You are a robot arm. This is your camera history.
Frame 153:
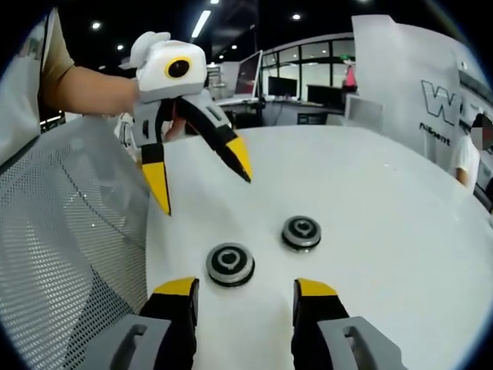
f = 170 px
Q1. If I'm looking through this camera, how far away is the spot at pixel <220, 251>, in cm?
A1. That's 14.8 centimeters.

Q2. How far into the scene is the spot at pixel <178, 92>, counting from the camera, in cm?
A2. It's roughly 16.5 centimeters from the lens.

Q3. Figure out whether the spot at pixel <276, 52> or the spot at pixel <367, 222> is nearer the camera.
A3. Pretty sure it's the spot at pixel <367, 222>.

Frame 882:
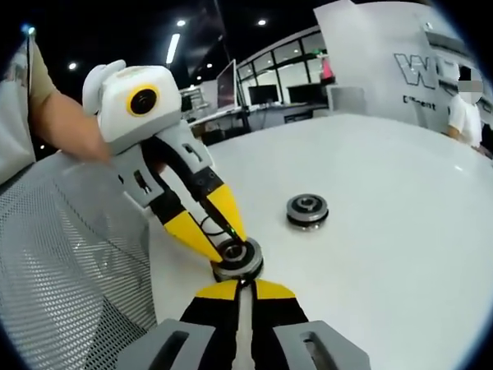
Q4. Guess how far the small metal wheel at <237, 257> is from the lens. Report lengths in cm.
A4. Roughly 12.2 centimeters.

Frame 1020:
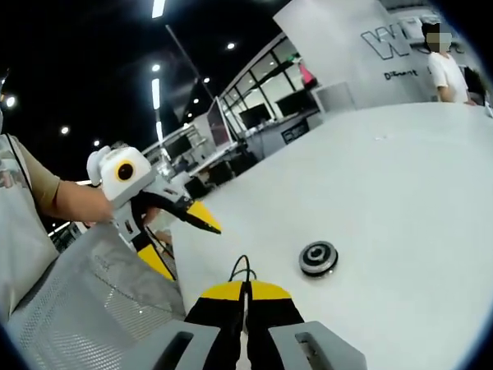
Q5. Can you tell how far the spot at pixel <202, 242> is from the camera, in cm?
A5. Its depth is about 34.7 centimeters.

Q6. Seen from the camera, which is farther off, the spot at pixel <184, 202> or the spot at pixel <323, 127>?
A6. The farther one is the spot at pixel <323, 127>.

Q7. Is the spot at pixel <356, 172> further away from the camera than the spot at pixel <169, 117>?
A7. no

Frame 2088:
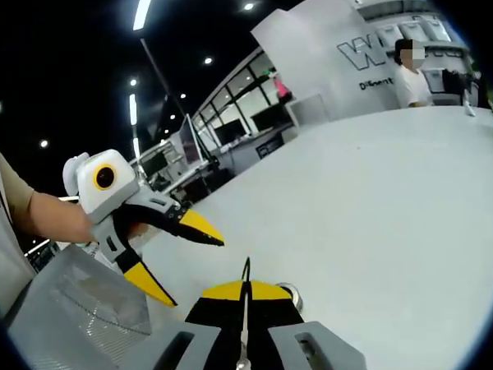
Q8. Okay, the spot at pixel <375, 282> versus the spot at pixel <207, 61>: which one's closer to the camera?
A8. The spot at pixel <375, 282>, I think.

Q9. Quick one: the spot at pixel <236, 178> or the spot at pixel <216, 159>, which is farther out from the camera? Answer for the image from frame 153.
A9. I'd go with the spot at pixel <216, 159>.

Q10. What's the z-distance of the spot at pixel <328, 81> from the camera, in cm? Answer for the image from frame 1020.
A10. 187.9 centimeters or so.

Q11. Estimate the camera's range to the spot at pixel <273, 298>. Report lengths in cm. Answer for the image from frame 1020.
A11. It's about 7.4 centimeters away.

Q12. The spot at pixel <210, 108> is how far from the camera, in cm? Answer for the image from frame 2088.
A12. About 419.0 centimeters from the camera.

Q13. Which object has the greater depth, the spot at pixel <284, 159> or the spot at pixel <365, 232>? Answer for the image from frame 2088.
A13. The spot at pixel <284, 159> lies farther out.

